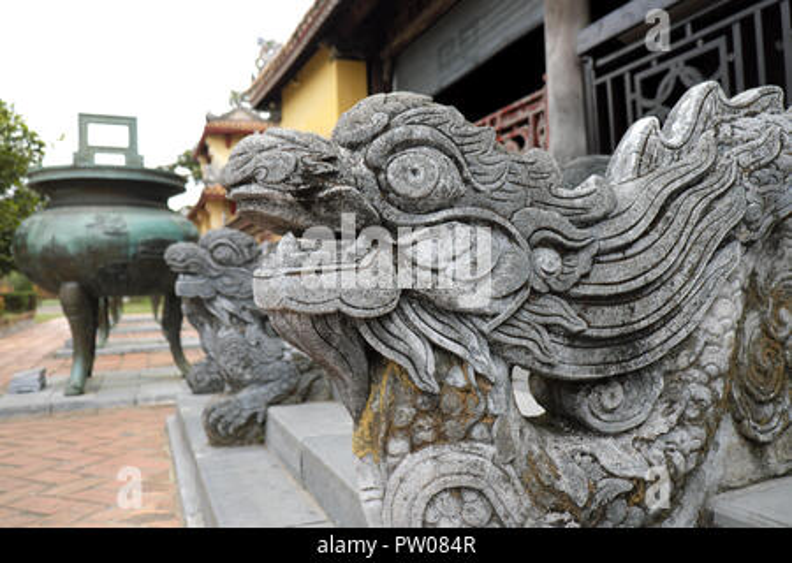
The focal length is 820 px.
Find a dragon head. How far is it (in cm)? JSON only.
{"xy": [215, 264], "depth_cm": 319.1}
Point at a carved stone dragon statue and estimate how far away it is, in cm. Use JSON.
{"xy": [236, 338], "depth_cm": 302.4}
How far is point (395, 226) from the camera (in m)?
1.75
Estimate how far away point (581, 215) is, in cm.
181.3
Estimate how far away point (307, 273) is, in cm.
170.0
